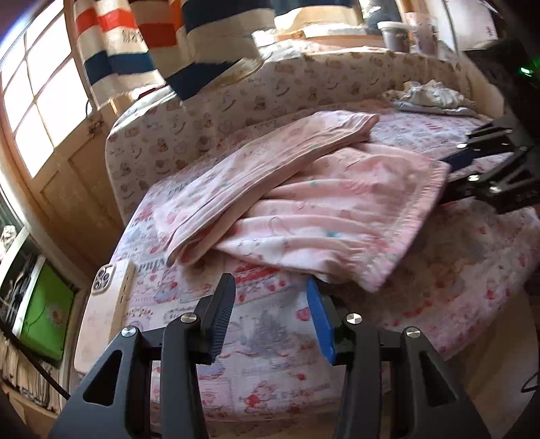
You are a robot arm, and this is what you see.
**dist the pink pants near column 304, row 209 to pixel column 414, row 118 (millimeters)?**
I get 353 millimeters.

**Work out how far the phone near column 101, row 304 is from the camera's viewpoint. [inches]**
The phone near column 101, row 304 sits about 6.3 inches away.

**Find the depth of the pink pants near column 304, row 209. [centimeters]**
It's roughly 15.2 centimeters from the lens.

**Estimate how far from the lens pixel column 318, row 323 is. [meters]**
About 0.088 meters from the camera.

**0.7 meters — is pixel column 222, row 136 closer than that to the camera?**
Yep

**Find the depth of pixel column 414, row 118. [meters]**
0.288 meters.

